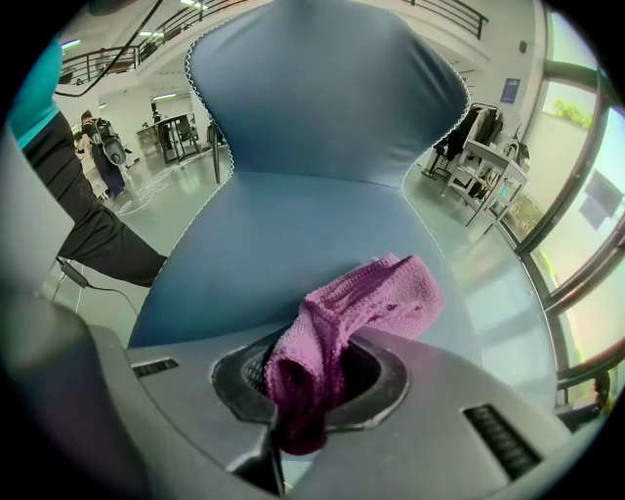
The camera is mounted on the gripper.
[request] Find the depth of the spot at pixel (252,244).
[reply] Depth: 171 millimeters.
[request] How distant is the spot at pixel (313,221) from the spot at pixel (302,141)?
[reply] 158 millimeters
[request] Depth of the spot at pixel (198,176) from the viewer?
[reply] That's 1283 millimeters.
